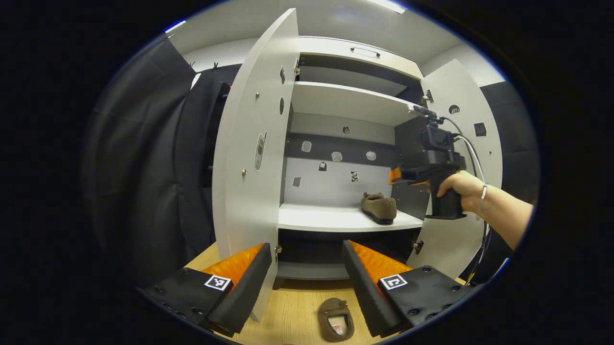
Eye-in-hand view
> How far away from the viewer does the brown fuzzy shoe located at <379, 207> sit?
42.4 cm
> How much deeper does the spot at pixel <302, 67> sit in the image than the spot at pixel <243, 116>?
36.3 cm
> Does the spot at pixel <334, 116> appear deeper in the image than the spot at pixel <322, 211>? Yes or no?
yes
> Distance of the spot at pixel <316, 71> from the lens?
52.3 cm
> Judging by depth only, is the spot at pixel <315, 201> nearer to the viewer than the spot at pixel <400, 222>? Yes or no?
no
> Compute the norm of the vector from the brown fuzzy shoe located at <379, 207> to the spot at pixel <334, 116>.
49.7 cm
> Length of the straight line joining the spot at pixel <316, 71> and the spot at pixel <315, 201>?
66.6 cm
